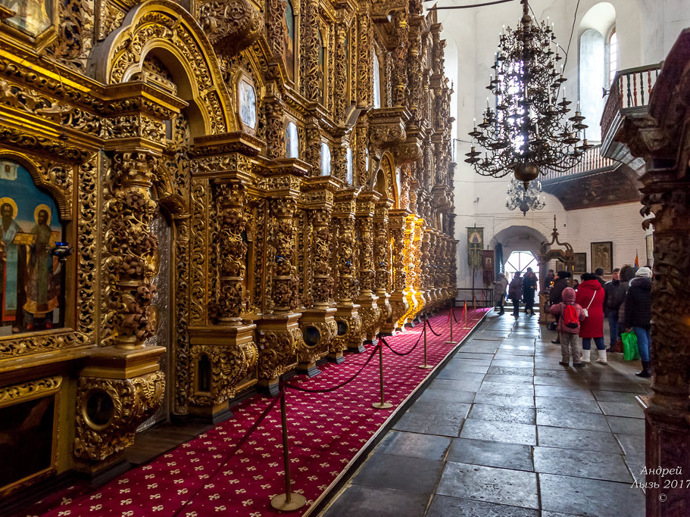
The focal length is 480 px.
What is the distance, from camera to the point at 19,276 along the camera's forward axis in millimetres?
3598

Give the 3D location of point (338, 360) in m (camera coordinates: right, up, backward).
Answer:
(-0.14, -2.04, -9.50)

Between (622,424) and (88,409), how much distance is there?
5891mm

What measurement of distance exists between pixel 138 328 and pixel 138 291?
0.33 metres

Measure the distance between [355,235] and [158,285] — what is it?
19.6 ft

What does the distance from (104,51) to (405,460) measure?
4.64 meters

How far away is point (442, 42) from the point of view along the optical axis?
22.0 meters

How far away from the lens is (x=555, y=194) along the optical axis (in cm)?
2451

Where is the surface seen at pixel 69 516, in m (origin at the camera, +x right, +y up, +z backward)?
(-1.98, -1.85, -3.37)

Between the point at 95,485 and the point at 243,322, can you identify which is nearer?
the point at 95,485

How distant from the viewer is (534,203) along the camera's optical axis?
2550 cm

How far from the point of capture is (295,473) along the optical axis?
424cm

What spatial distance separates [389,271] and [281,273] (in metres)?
6.71

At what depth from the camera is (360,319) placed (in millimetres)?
10458

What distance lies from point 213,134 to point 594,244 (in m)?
21.1

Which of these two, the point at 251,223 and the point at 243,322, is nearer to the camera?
the point at 243,322

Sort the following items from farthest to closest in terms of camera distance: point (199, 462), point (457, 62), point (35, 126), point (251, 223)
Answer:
1. point (457, 62)
2. point (251, 223)
3. point (199, 462)
4. point (35, 126)

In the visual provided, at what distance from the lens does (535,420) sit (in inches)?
236

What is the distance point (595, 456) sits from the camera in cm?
482

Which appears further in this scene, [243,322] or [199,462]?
[243,322]

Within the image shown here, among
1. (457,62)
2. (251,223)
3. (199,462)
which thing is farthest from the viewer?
(457,62)

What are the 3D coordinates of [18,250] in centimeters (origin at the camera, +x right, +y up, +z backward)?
(-251, 6, -359)

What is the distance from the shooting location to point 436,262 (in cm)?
2050
